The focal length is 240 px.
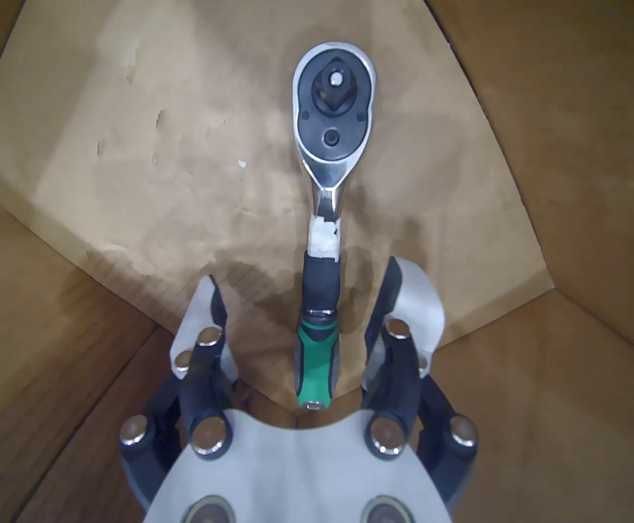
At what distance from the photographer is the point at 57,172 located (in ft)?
0.371

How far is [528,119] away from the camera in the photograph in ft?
0.264

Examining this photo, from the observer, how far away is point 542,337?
0.126m

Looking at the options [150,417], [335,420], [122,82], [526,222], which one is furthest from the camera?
[335,420]

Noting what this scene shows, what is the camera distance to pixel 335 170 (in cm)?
9.3

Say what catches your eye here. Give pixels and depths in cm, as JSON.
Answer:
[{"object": "box floor", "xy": [174, 148], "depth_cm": 10.8}, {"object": "ratchet wrench", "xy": [333, 118], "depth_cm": 8.5}]

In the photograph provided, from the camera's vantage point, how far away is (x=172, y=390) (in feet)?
0.274

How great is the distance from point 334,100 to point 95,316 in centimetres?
16.9

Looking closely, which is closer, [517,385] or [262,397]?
[517,385]

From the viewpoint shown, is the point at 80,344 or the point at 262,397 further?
the point at 262,397

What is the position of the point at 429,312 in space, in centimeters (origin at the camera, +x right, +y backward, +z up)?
(4.4, -8.9, -2.0)

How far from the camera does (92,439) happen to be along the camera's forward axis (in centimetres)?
10.3

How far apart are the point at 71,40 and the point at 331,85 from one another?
0.113 m

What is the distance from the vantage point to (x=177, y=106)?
0.099m

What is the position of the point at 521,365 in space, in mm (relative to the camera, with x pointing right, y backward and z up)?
(116, -125, -59)

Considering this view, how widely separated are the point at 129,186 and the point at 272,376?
6.18 inches

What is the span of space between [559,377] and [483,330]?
0.046 meters

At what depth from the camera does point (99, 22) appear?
83mm
